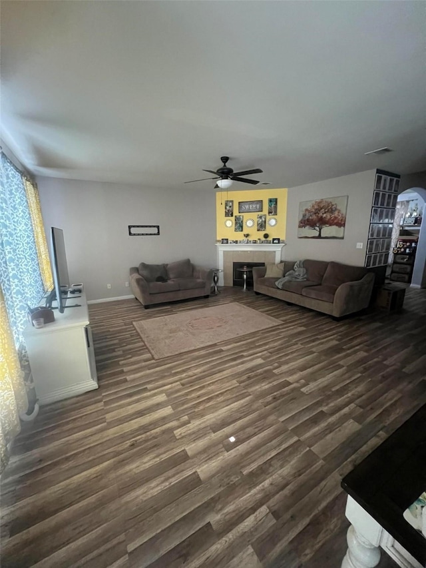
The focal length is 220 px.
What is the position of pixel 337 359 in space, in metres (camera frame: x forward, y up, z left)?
(2.63, -0.92, -1.51)

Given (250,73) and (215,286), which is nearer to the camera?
(250,73)

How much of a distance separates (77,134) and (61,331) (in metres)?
2.16

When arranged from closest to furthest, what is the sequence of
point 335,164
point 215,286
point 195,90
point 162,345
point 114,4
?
1. point 114,4
2. point 195,90
3. point 162,345
4. point 335,164
5. point 215,286

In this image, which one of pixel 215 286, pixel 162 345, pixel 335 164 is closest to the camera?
pixel 162 345

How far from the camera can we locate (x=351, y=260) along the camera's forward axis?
450 cm

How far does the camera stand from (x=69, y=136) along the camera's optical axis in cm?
248

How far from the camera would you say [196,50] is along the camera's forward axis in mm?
1345

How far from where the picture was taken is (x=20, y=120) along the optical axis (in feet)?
6.88

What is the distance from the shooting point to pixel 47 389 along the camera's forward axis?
2062 mm

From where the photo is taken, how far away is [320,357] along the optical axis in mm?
2691

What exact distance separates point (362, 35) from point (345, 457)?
2.63 metres

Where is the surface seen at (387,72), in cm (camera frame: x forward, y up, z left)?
(154, 149, -123)

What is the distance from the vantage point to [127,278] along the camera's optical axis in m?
5.29

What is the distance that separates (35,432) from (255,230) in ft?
18.6

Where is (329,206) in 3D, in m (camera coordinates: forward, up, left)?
(4.75, 1.68, -2.53)

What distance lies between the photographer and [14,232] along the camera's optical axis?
2314mm

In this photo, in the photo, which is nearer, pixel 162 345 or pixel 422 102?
pixel 422 102

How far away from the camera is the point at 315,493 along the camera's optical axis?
1292 mm

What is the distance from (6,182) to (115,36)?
1.94m

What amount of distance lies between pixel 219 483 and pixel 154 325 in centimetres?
260

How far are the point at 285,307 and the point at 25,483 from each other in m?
4.21

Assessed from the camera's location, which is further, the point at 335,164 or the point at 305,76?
the point at 335,164
